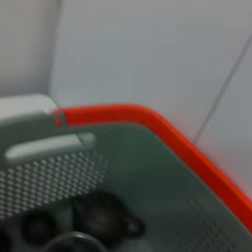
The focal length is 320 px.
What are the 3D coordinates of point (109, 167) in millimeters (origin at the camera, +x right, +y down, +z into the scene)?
(-24, 62, 467)

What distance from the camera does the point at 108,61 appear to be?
1.689ft

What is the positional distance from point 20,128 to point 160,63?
0.193m

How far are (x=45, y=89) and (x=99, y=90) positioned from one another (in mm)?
243

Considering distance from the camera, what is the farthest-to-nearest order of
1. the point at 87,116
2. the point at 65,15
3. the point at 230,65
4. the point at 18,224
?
the point at 65,15
the point at 18,224
the point at 87,116
the point at 230,65

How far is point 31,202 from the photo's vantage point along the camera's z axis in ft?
1.424

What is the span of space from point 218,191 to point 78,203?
0.649 feet

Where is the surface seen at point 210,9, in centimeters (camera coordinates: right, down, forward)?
(8.9, -12.3, 34.1)

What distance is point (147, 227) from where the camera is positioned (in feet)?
1.530

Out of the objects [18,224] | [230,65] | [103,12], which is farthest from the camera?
[103,12]

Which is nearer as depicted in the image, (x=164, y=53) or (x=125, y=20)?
(x=164, y=53)

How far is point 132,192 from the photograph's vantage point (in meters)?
0.479

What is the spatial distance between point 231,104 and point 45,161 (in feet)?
0.760

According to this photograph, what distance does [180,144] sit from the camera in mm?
380

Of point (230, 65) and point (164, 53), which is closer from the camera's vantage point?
point (230, 65)

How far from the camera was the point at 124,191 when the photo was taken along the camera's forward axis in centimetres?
48.6

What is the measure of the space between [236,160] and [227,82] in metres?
0.084

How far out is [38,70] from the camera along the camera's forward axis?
708mm

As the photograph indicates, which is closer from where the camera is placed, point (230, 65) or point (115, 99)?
point (230, 65)

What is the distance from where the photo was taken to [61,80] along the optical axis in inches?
26.45

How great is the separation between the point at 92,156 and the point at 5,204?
0.417 ft

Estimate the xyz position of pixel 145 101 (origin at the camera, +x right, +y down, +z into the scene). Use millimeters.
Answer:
(28, -35, 451)

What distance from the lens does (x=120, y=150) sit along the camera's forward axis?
0.448 meters
